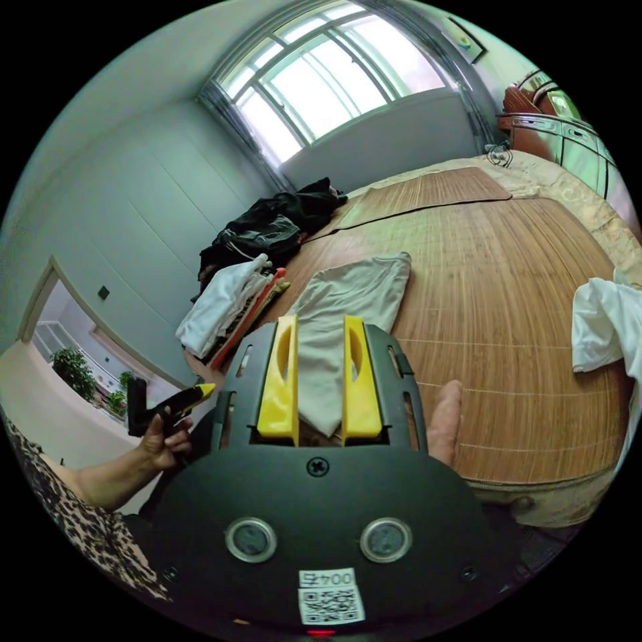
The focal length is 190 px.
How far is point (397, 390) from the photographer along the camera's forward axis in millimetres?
72

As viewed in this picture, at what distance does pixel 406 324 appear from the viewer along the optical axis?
31.7 cm

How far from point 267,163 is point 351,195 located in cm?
172.6

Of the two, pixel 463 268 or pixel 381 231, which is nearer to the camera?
pixel 463 268

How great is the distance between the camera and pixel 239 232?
100.8 cm

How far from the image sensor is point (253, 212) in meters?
1.03

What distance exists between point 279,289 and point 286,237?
402 mm

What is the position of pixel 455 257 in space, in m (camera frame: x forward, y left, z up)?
(0.352, -0.308, 0.159)

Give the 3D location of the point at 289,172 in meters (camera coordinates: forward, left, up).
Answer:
(2.057, 0.468, 2.130)

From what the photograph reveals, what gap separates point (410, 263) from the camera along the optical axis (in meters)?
0.39

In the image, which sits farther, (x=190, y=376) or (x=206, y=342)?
(x=190, y=376)

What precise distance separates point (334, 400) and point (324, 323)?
0.630 feet

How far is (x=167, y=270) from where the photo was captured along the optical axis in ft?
5.00

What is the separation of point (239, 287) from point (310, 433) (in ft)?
1.66

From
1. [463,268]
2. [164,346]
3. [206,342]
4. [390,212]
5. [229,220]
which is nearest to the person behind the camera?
[463,268]

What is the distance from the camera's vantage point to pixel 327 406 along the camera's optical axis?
0.933 feet

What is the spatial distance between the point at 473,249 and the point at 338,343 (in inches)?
15.63

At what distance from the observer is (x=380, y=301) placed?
0.38m

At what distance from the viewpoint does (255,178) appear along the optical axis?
2121mm

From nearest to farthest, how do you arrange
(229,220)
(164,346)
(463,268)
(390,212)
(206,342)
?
(463,268)
(206,342)
(390,212)
(164,346)
(229,220)

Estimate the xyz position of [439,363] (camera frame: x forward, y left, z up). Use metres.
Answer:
(0.240, -0.172, -0.055)

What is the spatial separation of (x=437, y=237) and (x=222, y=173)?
2786mm
